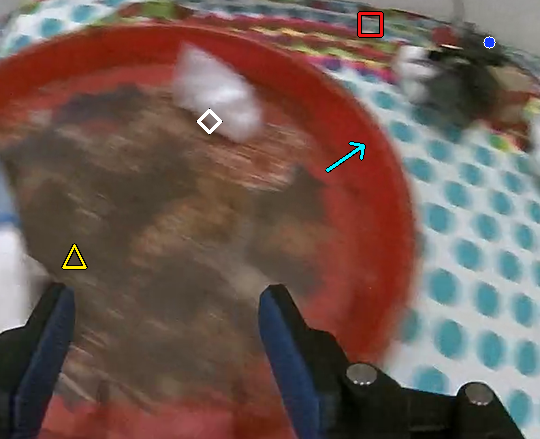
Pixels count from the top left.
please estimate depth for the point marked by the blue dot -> 340 mm
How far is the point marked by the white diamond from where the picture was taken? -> 275 mm
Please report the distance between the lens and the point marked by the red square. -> 428 mm
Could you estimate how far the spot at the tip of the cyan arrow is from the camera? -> 267 mm
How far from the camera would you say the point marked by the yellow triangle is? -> 215 mm
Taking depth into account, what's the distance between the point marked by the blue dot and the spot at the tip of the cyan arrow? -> 209 mm
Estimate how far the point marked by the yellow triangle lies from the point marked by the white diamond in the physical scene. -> 126 mm
